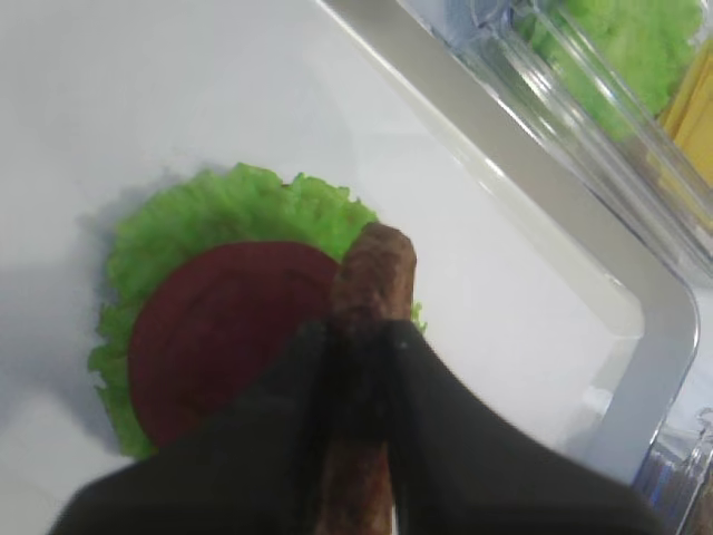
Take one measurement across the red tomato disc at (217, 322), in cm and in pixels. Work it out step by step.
Physical span ≈ 7.4 cm
Edges: (132, 400), (302, 245)
Apparent span = √((302 − 132)² + (400 − 245)²) = 230 px
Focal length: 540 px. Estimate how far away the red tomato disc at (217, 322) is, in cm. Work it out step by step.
Distance = focal length × physical span ÷ apparent span = 540 × 7.4 ÷ 230 = 17.4 cm
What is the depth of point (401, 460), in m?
0.092
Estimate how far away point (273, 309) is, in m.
0.189
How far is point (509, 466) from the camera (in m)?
0.063
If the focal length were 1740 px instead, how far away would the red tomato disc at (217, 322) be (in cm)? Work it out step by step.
Distance = focal length × physical span ÷ apparent span = 1740 × 7.4 ÷ 230 = 56.0 cm
